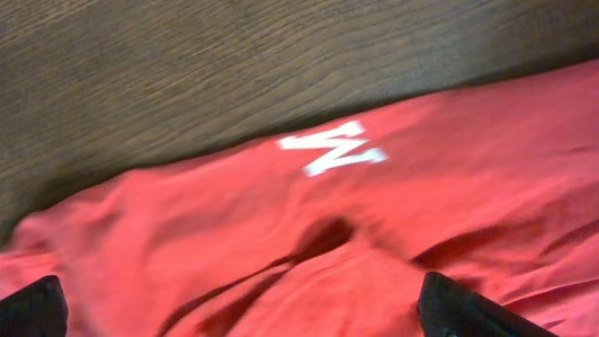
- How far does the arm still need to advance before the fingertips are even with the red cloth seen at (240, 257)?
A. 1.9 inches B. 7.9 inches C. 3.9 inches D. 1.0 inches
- C.
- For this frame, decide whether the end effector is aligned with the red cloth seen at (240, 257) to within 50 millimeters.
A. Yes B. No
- B.
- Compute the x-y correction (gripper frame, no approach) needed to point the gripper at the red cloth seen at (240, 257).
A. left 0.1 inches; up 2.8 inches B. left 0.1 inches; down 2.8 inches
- B.
